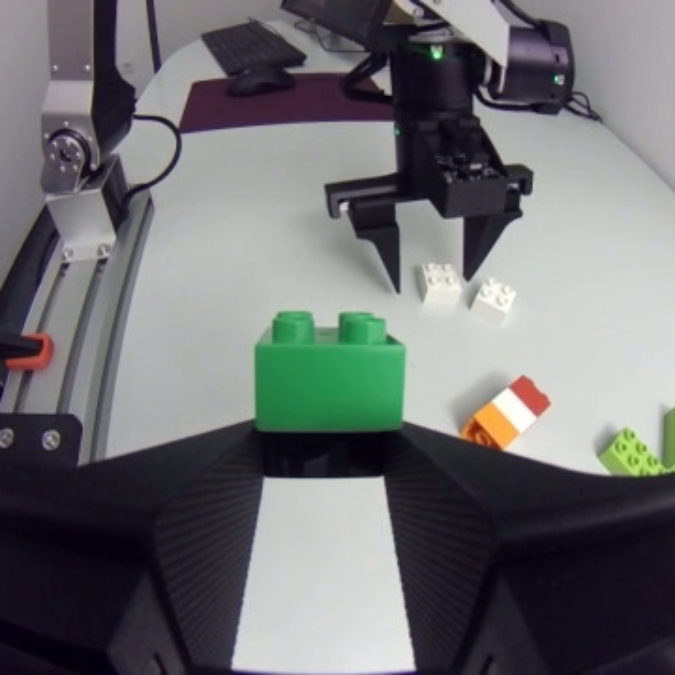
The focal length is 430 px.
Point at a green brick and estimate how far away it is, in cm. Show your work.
Location: (330, 368)
Edge pixels: (255, 372), (404, 372)
Span in the image = 404 - 255 = 149 px
Real span ~ 3.2 cm
Distance from the camera = focal length * real span / span in the image = 430 * 3.2 / 149 = 9.2 cm
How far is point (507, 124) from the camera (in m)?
0.657
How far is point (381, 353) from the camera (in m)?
0.088
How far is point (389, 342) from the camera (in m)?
0.096
